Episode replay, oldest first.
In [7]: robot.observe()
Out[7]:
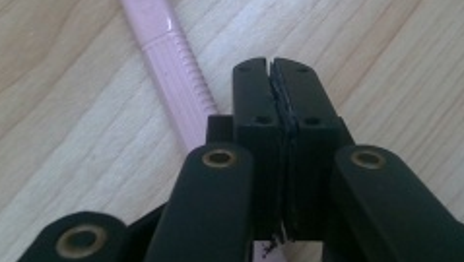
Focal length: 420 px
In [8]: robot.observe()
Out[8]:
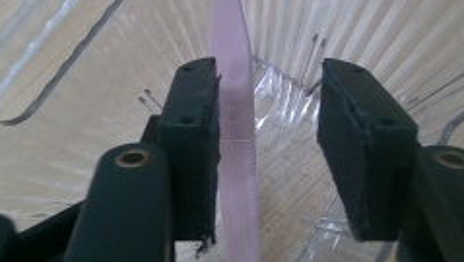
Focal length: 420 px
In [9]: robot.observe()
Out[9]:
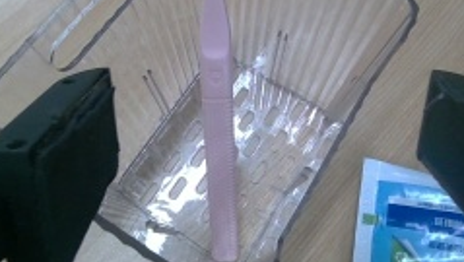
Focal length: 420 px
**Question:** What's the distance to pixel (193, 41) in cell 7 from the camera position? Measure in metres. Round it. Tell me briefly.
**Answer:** Pixel (193, 41) in cell 7 sits about 0.12 meters away.

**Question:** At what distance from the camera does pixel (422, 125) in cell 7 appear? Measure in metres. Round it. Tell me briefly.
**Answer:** The camera is 0.12 meters from pixel (422, 125) in cell 7.

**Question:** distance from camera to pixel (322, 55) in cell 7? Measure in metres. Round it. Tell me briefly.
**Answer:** It's roughly 0.12 meters from the lens.

